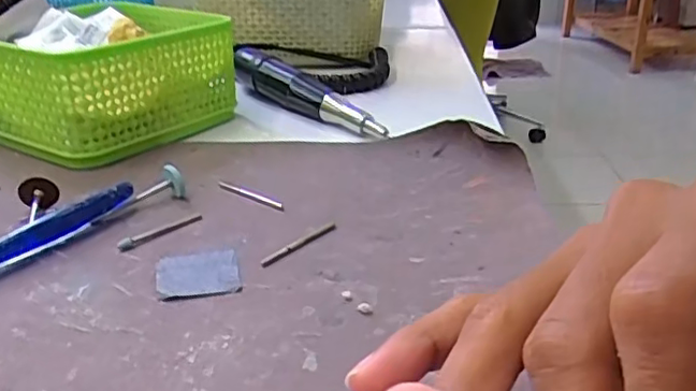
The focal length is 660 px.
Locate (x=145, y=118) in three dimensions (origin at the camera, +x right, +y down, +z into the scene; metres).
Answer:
(-0.116, -0.044, 0.378)

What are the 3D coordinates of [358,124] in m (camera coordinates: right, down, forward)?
(0.006, -0.044, 0.406)

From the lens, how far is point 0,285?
10.11 inches

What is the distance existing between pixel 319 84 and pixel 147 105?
0.383ft

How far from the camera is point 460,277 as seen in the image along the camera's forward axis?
258mm

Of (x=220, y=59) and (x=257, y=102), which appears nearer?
(x=220, y=59)

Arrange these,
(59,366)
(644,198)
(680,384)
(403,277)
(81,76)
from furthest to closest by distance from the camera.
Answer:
(81,76) > (403,277) > (59,366) > (644,198) > (680,384)

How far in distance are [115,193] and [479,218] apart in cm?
16.8

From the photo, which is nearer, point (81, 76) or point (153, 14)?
point (81, 76)

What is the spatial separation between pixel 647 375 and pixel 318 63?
45.9 cm

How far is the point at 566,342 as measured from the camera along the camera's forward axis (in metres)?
0.130

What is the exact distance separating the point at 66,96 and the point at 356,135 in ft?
0.545

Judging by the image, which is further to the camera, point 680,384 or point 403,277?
point 403,277

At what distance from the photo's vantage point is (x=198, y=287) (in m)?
0.252

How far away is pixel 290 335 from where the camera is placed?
225 mm

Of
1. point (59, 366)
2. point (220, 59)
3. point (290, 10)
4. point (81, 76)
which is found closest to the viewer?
point (59, 366)

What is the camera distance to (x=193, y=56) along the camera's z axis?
15.65 inches

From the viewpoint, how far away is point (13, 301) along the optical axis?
0.246 metres

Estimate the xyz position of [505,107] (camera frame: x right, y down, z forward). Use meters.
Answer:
(0.614, -0.342, 2.567)

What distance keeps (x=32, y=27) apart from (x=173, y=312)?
0.282 m

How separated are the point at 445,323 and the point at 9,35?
0.381 metres

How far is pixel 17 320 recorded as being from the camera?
0.235m

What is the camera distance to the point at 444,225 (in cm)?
29.6
